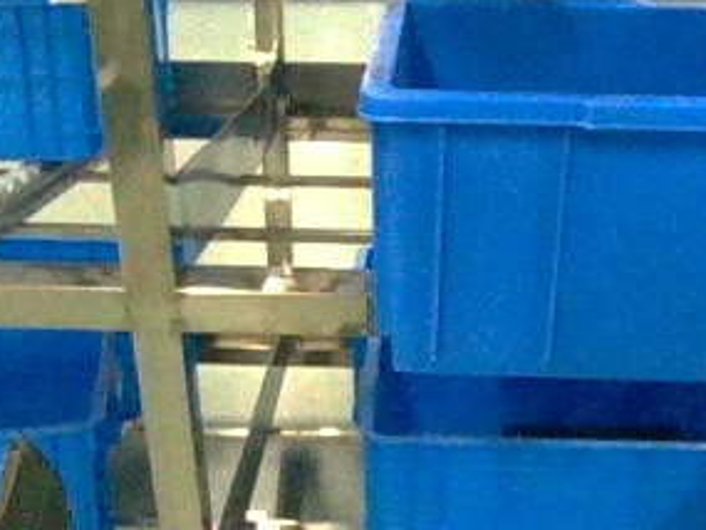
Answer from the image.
Prompt: Compared with the surface at x=405, y=338, is the surface at x=533, y=521 farther from the camera?
A) No B) Yes
Response: B)

Prompt: Which is nearer to the camera, would you say: the surface at x=43, y=513 or the surface at x=194, y=323?
A) the surface at x=194, y=323 B) the surface at x=43, y=513
Response: B)

Prompt: From the camera, how far is the surface at x=494, y=229?
A) 559 millimetres B) 264 millimetres
Response: A)

Prompt: Which one is more in the foreground, the surface at x=367, y=367 or the surface at x=635, y=182?
A) the surface at x=635, y=182 B) the surface at x=367, y=367
Response: A)

Prompt: Estimate, in the real 3D scene, the distance from the surface at x=405, y=338 to the surface at x=533, y=521.
A) 1006 millimetres B) 2071 millimetres C) 489 millimetres
Response: C)

Prompt: how far away is the surface at x=494, y=229 from the surface at x=43, y=513
A) 205 millimetres B) 312 millimetres C) 476 millimetres
Response: C)

